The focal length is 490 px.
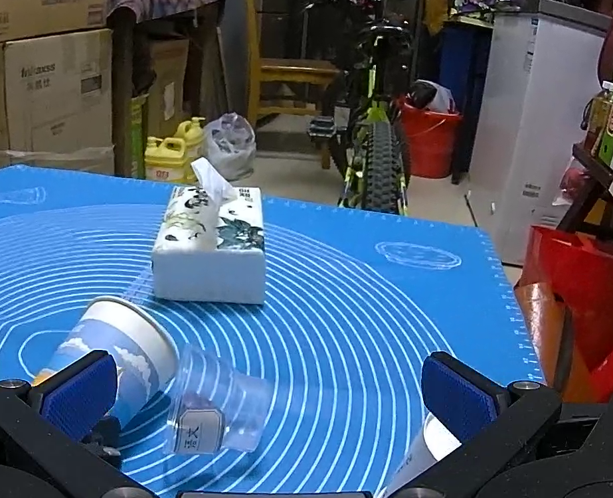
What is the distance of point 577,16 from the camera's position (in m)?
1.067

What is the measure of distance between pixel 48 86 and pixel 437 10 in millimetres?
1786

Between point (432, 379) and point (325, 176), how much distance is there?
1899mm

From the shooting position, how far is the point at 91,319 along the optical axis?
25.4 centimetres

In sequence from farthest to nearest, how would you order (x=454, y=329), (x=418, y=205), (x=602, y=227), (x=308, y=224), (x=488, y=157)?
(x=418, y=205), (x=488, y=157), (x=602, y=227), (x=308, y=224), (x=454, y=329)

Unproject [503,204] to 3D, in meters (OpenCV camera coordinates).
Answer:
(0.575, -0.127, 1.371)

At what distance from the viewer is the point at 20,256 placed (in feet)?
1.358

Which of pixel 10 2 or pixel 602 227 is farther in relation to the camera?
pixel 602 227

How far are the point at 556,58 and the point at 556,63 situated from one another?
1.3cm

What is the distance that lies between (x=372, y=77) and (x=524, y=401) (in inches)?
44.20

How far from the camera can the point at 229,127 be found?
1.839 m

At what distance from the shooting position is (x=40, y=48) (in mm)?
919

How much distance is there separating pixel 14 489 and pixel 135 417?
0.238 m

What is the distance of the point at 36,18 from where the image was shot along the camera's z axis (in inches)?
34.84

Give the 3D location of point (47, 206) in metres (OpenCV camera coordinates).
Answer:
(-0.297, -0.048, 0.516)

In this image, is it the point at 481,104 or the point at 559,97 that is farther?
the point at 481,104

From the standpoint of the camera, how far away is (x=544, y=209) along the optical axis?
131.0 cm

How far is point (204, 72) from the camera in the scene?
181.0 cm

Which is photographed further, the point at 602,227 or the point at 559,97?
the point at 559,97

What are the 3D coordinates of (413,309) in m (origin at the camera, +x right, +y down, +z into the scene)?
(0.090, 0.050, 0.408)

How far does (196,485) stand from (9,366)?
161mm

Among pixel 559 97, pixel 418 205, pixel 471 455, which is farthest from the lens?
pixel 418 205

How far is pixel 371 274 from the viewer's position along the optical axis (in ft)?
1.486
